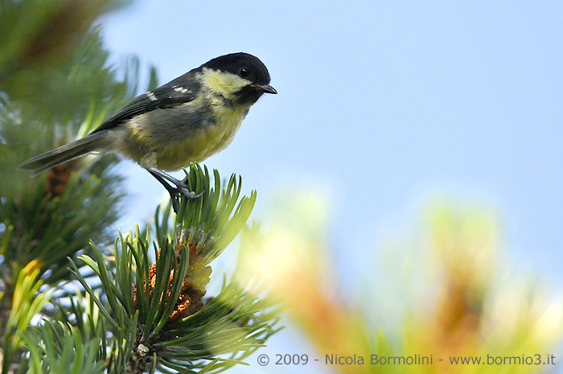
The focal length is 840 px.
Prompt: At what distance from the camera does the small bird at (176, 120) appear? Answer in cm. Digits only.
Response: 32.6

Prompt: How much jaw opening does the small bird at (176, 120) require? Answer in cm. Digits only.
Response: 4.5

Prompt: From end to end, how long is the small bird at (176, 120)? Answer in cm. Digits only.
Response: 10.3

